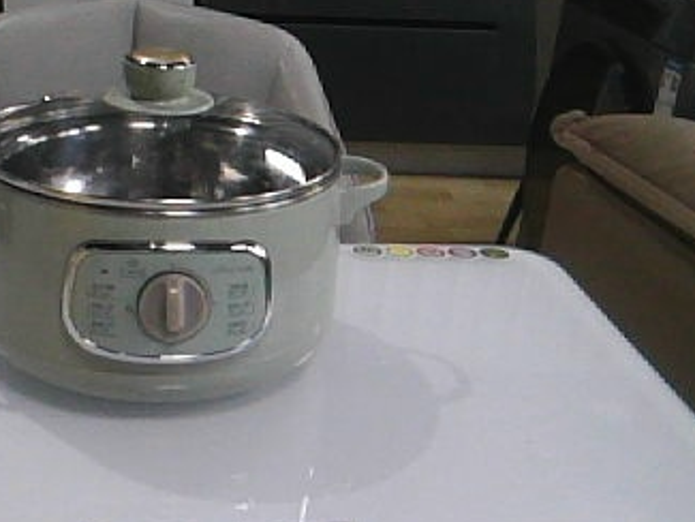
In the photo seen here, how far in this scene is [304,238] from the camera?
2.073 ft

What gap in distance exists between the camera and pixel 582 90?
2.241 meters

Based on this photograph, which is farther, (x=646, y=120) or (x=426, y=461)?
(x=646, y=120)

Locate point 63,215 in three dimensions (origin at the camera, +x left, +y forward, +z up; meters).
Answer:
(0.158, 0.574, 0.026)

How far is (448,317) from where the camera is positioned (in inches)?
32.14

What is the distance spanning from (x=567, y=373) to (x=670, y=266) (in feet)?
2.574

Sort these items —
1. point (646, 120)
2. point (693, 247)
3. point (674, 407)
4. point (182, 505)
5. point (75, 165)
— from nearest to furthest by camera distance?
1. point (182, 505)
2. point (75, 165)
3. point (674, 407)
4. point (693, 247)
5. point (646, 120)

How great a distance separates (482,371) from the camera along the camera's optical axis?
742mm

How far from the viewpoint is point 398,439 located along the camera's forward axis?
25.41 inches

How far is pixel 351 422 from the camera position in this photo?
65.8cm

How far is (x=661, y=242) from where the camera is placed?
151.0 cm

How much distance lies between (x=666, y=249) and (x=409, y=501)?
1007 millimetres

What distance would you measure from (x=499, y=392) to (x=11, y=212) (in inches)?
13.39

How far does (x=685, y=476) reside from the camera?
2.126ft

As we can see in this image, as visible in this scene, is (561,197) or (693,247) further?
(561,197)

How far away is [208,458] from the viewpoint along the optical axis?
601mm

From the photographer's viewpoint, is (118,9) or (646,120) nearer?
(118,9)

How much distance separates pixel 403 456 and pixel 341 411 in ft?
0.194

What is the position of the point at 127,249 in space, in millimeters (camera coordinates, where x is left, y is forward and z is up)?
(121, 574, 7)

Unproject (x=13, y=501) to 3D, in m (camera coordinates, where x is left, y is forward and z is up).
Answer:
(0.178, 0.541, -0.129)

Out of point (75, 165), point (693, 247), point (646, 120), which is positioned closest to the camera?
point (75, 165)

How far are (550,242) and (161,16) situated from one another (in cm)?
97.8

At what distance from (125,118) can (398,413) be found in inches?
9.97
